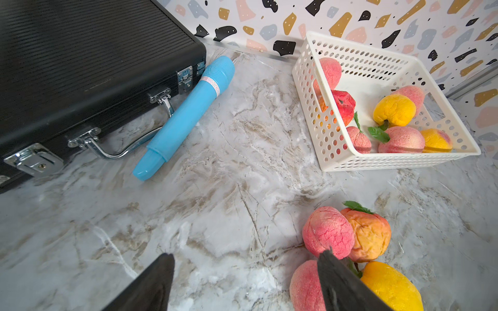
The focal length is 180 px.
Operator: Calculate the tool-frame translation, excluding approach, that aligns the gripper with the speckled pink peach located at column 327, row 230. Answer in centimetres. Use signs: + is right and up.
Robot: (10.0, -8.0)
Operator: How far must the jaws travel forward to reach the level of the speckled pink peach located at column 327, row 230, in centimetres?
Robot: 9.5
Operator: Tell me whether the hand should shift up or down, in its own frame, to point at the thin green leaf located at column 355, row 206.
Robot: down
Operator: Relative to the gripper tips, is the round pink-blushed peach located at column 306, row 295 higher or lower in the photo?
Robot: lower
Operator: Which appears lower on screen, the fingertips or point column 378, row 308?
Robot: point column 378, row 308
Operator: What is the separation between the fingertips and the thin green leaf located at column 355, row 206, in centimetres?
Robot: 23.4
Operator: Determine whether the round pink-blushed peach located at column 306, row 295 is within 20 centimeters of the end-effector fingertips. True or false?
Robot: true
